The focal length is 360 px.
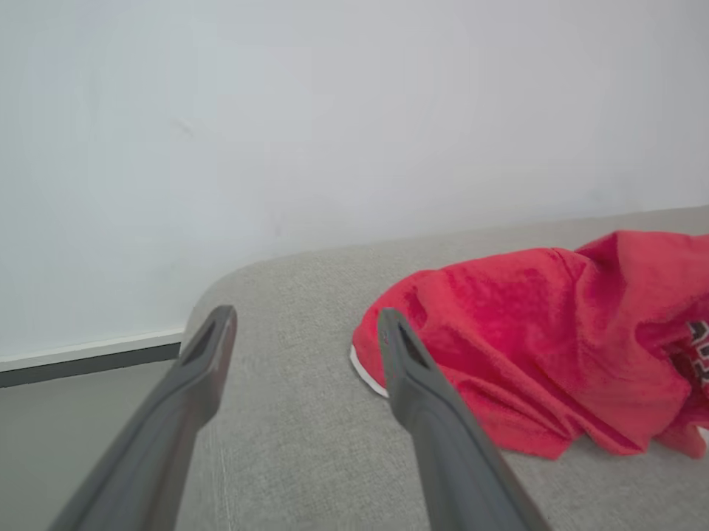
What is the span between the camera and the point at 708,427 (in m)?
0.178

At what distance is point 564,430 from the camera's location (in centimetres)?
18.7

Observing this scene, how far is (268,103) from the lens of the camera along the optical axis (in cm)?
52.7

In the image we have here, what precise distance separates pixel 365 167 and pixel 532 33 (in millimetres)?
332

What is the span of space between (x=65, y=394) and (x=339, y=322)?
2.041ft

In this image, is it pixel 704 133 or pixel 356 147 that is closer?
pixel 356 147

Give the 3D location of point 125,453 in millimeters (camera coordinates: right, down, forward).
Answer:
(-41, 34, 57)

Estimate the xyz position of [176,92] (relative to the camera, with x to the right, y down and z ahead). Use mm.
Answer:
(-239, -233, 475)

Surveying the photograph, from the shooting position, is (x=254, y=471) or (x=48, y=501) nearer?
(x=254, y=471)

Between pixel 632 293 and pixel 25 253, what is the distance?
704mm

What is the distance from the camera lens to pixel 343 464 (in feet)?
0.623

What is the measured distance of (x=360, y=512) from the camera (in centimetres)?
17.0

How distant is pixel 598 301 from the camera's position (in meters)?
0.193

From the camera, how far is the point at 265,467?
0.637 ft

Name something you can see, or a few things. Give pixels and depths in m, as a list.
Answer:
- seat [296, 413]: 0.219 m
- red garment [540, 347]: 0.203 m

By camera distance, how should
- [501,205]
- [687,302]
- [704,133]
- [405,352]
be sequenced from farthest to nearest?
1. [704,133]
2. [501,205]
3. [687,302]
4. [405,352]

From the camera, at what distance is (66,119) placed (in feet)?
1.440

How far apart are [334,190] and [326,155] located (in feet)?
0.202
